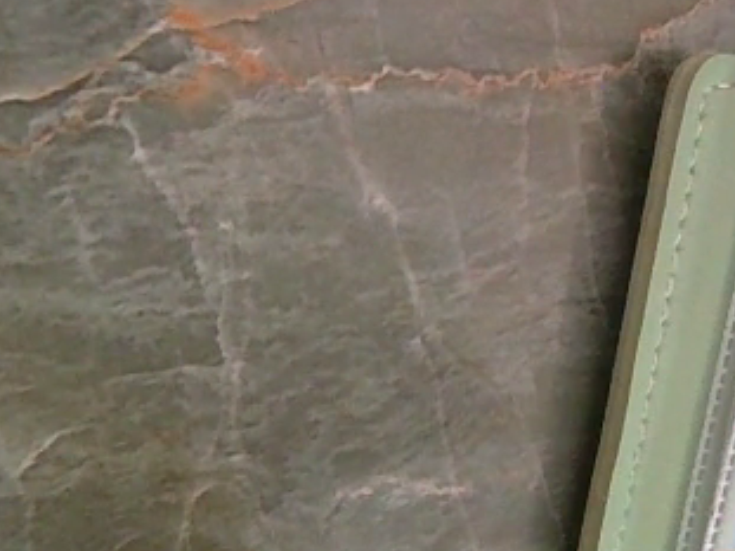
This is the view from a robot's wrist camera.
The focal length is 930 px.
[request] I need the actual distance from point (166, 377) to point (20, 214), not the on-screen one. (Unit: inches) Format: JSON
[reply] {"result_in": 0.8}
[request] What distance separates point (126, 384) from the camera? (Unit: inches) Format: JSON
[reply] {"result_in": 3.6}
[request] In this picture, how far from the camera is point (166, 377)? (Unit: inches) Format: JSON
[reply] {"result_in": 3.7}
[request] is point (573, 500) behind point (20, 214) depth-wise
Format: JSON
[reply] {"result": true}
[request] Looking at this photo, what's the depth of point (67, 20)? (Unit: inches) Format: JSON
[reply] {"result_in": 3.2}
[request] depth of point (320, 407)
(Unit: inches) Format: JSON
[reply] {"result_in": 3.9}
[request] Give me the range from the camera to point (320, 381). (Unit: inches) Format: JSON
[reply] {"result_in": 3.9}
